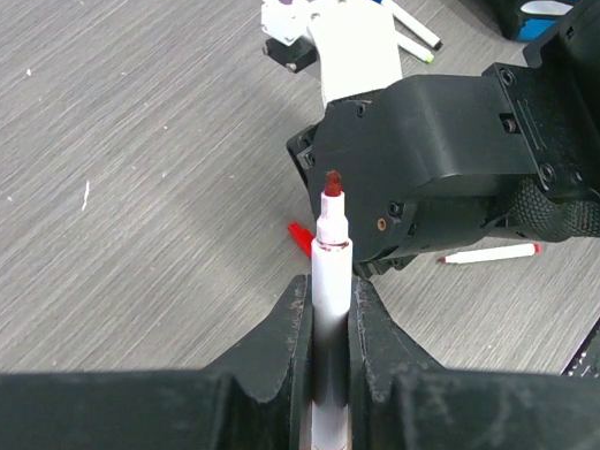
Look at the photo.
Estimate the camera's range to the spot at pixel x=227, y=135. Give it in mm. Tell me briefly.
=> Estimated at 424 mm.
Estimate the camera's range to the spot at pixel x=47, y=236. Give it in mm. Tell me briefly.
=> Estimated at 389 mm.
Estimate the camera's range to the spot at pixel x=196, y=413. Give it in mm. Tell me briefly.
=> Estimated at 39 mm.
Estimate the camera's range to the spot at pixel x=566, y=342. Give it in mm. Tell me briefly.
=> Estimated at 386 mm.
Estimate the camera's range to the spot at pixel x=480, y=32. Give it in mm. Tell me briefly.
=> Estimated at 472 mm.
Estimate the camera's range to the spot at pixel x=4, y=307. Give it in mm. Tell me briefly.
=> Estimated at 371 mm.
